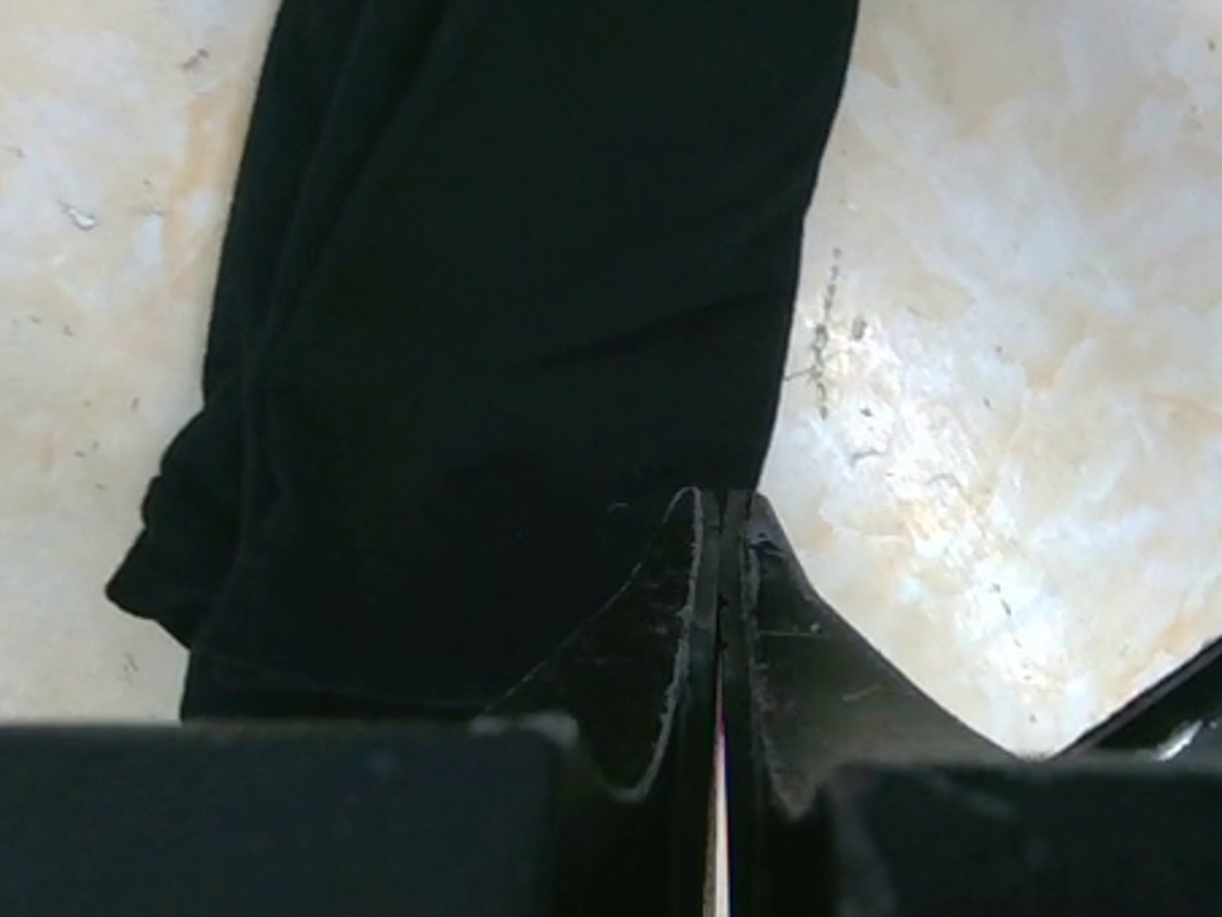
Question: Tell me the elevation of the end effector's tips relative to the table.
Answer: 6.8 cm

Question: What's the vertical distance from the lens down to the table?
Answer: 21.4 cm

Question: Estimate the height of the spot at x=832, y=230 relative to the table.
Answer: 0.0 cm

